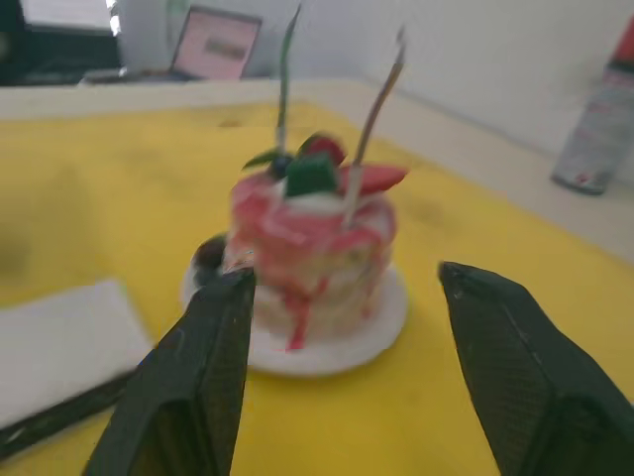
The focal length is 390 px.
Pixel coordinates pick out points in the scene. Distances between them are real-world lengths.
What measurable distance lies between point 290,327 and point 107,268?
0.12 m

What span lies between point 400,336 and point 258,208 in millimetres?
111

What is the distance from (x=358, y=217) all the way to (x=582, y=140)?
17.17 inches

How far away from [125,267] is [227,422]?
0.18 meters

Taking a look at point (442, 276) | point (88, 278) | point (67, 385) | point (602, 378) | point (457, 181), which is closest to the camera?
point (602, 378)

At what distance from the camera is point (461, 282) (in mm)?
92

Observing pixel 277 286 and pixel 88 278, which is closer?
pixel 277 286

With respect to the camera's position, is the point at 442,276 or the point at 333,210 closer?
the point at 442,276

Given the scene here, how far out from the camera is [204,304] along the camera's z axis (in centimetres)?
7.7

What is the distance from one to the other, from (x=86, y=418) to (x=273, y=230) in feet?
0.34

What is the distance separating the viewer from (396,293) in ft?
0.65

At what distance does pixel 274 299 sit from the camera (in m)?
0.17

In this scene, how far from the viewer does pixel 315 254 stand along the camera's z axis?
0.522ft

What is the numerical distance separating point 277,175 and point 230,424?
12.5cm

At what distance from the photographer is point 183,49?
118.4 centimetres

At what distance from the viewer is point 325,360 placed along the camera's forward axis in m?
0.18

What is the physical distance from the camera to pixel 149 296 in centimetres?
21.0

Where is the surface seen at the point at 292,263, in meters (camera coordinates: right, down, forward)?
(-0.011, 0.011, 0.162)

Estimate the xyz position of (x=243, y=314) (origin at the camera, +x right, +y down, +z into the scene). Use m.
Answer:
(-0.017, 0.017, 0.086)

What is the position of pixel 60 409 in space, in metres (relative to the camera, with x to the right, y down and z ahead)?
(-0.098, 0.066, 0.146)

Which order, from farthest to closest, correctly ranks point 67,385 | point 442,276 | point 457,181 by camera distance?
point 457,181 > point 67,385 > point 442,276

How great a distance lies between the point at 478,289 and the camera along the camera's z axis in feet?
0.27
